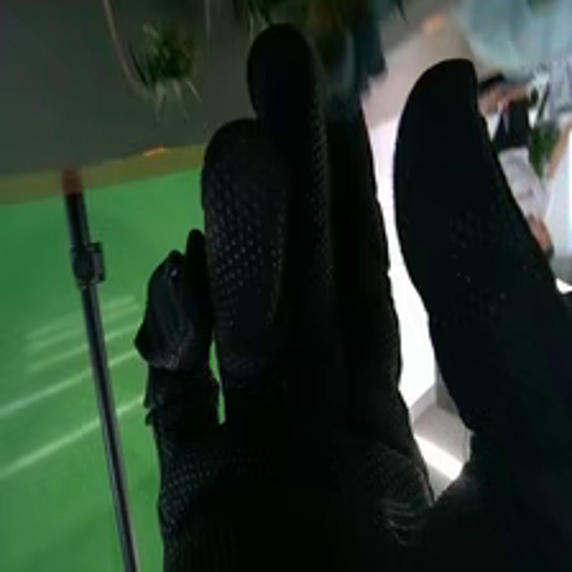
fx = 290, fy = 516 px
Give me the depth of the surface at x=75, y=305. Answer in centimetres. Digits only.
108.4
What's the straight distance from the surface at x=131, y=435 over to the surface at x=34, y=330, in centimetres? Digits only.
39.9
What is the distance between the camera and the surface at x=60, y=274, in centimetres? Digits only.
105.6
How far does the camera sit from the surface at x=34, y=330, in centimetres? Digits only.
102.4
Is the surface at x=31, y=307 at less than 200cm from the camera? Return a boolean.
True
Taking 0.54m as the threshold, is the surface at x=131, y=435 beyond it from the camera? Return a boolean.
True
